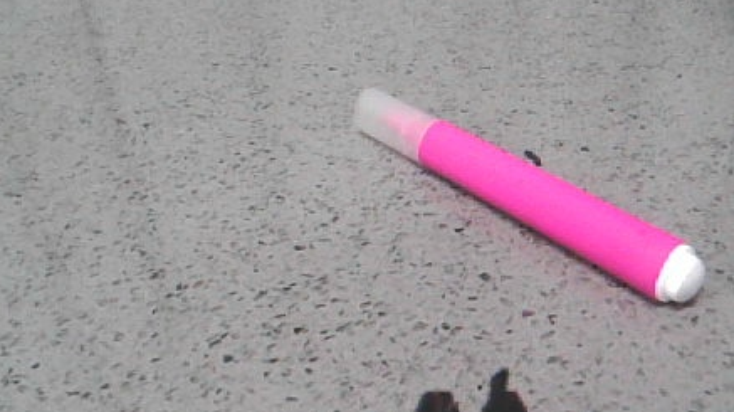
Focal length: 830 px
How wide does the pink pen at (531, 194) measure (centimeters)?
1.6 cm
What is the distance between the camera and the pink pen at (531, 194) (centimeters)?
22.7 cm
